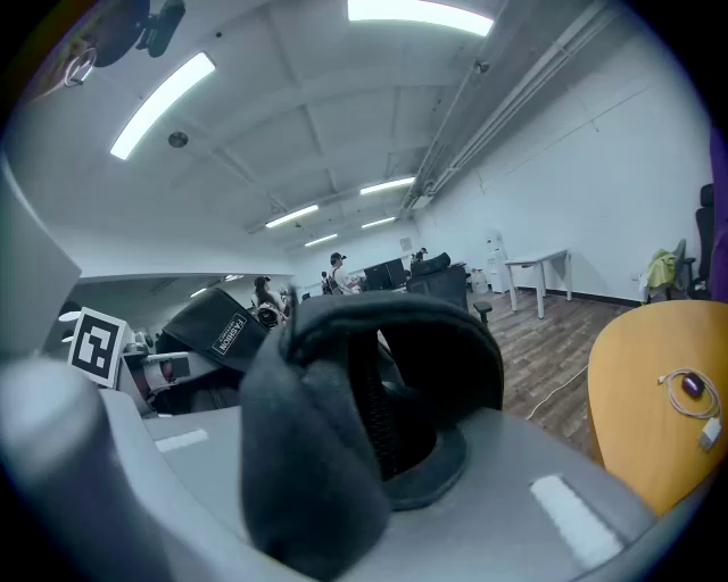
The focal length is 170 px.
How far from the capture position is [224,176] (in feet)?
7.550

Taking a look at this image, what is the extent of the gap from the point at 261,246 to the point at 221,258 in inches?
66.60

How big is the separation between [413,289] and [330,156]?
128.54 inches

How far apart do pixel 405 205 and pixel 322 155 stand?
10.847 ft

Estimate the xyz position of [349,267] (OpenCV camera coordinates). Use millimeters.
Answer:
(-490, -854, 5896)

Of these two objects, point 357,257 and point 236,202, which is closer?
point 236,202

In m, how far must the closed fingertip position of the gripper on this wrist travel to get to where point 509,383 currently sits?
1.606

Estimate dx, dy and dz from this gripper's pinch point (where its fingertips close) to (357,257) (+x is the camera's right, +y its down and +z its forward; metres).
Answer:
(-0.207, -1.262, 5.764)

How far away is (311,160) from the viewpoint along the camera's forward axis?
2885 mm

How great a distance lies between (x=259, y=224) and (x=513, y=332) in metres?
5.915

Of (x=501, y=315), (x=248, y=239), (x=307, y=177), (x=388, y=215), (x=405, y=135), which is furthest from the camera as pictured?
(x=388, y=215)

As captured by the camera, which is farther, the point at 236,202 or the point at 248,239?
the point at 248,239

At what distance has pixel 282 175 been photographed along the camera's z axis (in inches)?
118.24

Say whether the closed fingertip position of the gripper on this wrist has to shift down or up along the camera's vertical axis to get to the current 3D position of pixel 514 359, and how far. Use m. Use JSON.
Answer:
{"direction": "down", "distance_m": 0.569}

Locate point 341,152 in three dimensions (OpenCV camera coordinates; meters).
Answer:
(-0.447, -2.830, 2.909)

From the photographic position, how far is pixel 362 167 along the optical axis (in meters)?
3.598

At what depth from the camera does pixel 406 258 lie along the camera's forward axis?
582.0 centimetres

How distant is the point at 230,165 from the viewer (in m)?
2.163

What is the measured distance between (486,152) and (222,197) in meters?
5.430

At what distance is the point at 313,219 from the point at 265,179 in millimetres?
2553

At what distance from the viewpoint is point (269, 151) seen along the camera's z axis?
2.292m

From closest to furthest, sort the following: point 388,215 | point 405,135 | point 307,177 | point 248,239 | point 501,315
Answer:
point 501,315
point 405,135
point 307,177
point 248,239
point 388,215

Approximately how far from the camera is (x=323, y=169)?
3280 millimetres

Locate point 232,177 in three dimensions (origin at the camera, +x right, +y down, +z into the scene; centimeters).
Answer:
(-249.6, -218.1, 243.4)

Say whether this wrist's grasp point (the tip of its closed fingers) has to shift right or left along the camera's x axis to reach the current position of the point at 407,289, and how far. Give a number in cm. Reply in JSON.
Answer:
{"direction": "right", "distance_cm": 41.0}

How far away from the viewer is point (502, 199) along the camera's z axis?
2506mm

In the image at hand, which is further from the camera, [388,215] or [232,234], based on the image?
[388,215]
